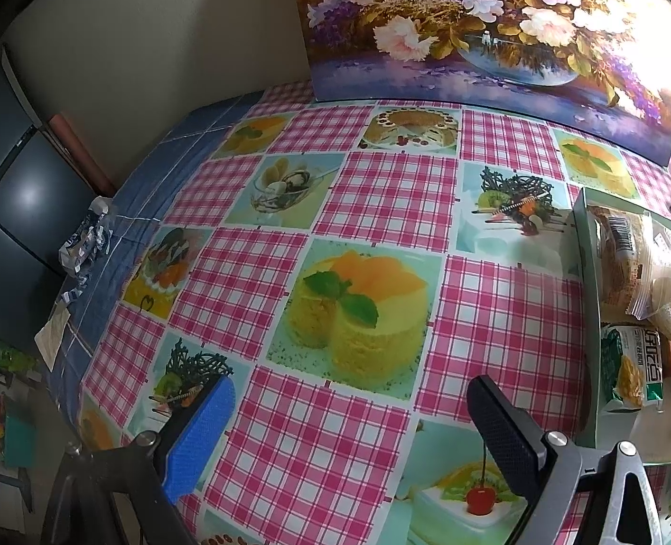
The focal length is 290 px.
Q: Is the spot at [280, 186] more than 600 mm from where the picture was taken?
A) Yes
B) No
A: B
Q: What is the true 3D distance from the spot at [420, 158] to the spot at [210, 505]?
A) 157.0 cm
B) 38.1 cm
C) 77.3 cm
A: B
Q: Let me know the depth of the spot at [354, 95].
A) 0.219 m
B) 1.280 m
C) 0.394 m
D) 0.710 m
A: C
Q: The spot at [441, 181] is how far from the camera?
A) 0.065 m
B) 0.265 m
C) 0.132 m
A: B
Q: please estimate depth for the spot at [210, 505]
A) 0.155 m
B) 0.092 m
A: A
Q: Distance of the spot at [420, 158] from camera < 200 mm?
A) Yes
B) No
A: B
